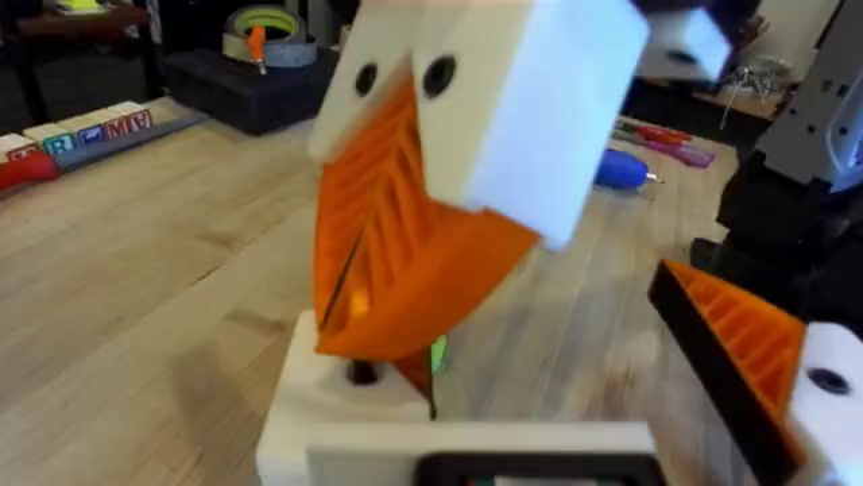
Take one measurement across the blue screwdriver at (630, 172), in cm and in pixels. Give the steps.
Real size ≈ 4.2 cm
Opposite edges: (626, 189), (635, 156)
Size in pixels = √((635 − 626)² + (189 − 156)²) = 34 px
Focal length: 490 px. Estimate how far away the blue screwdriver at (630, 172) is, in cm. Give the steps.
Distance = focal length × real size / size in pixels = 490 × 4.2 / 34 = 60.5 cm
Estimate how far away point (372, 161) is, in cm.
16.0
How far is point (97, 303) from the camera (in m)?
0.364
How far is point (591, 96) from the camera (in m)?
0.116
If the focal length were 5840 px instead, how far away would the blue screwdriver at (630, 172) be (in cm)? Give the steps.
Distance = focal length × real size / size in pixels = 5840 × 4.2 / 34 = 721.4 cm
